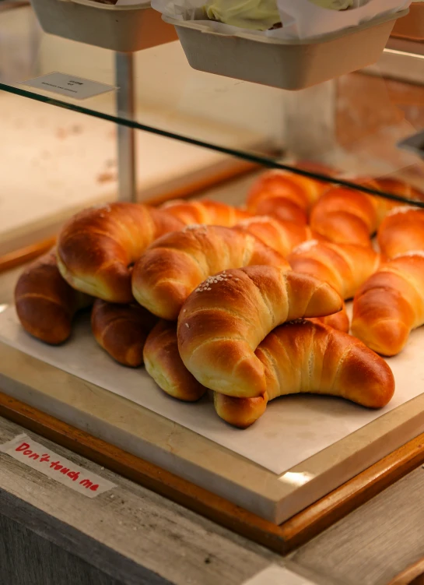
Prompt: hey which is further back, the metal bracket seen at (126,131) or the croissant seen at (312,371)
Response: the metal bracket

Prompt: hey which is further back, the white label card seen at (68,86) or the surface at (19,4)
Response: the surface at (19,4)

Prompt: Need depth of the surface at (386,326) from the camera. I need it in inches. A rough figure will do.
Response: 39 in

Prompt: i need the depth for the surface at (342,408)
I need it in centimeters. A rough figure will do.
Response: 96 cm

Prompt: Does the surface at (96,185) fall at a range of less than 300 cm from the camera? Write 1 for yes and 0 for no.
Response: 1

